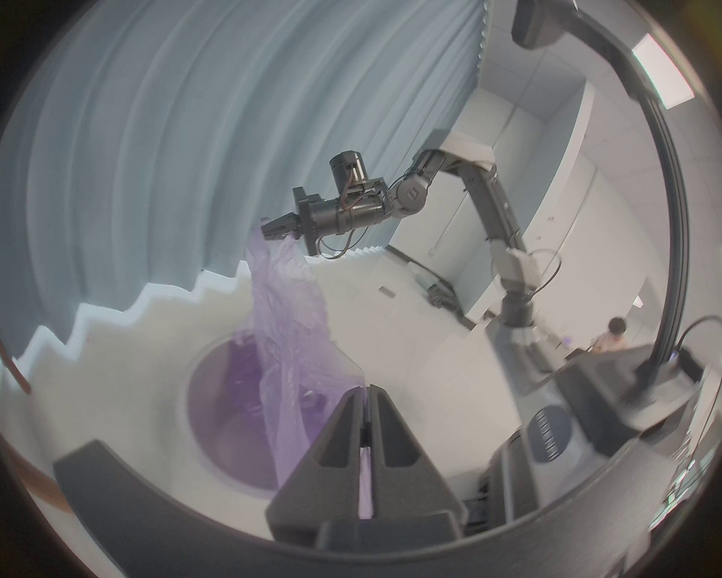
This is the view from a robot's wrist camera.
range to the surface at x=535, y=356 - 293 millimetres
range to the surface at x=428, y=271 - 2501 millimetres
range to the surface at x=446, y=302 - 1625 millimetres
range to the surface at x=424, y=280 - 1899 millimetres
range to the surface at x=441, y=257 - 2415 millimetres
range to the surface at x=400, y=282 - 1673 millimetres
